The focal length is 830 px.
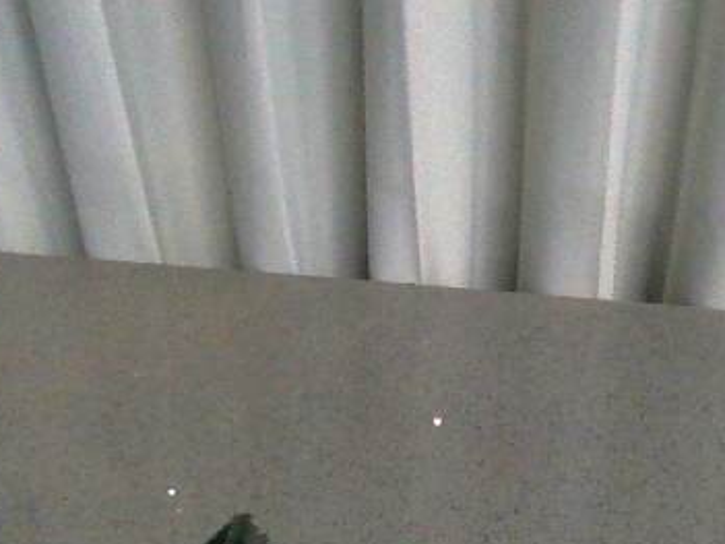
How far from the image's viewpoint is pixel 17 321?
70.6cm

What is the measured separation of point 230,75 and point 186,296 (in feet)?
0.630

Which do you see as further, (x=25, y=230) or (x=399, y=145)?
(x=25, y=230)

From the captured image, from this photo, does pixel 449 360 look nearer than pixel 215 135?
Yes

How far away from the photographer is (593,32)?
0.591 meters

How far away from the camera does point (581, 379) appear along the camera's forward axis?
577 millimetres

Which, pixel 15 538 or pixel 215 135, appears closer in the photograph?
pixel 15 538

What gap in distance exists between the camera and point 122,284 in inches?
30.24

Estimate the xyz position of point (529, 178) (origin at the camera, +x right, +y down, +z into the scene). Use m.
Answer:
(0.135, -0.074, 0.668)

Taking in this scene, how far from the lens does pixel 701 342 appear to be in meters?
0.623

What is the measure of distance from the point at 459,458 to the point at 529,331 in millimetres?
183

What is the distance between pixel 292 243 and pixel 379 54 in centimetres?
19.0

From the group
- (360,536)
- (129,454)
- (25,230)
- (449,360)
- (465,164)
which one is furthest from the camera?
(25,230)

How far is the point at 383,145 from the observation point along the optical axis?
667mm

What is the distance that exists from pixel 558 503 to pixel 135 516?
0.791 ft

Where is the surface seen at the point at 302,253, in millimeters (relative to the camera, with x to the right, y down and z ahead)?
(-52, -15, 755)

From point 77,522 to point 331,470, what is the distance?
0.146 m

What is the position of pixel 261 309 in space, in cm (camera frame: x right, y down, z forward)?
(-8.5, 3.3, 71.3)

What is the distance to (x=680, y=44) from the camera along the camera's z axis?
0.616 metres

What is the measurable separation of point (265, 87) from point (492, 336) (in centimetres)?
26.3

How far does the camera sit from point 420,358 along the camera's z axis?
0.618 metres

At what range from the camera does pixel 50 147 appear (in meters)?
0.776

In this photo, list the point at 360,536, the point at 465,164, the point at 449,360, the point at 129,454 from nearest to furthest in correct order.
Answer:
the point at 360,536
the point at 129,454
the point at 449,360
the point at 465,164
